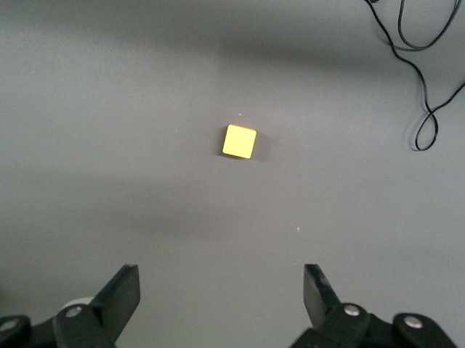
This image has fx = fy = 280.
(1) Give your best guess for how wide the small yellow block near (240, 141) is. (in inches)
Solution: 1.9 inches
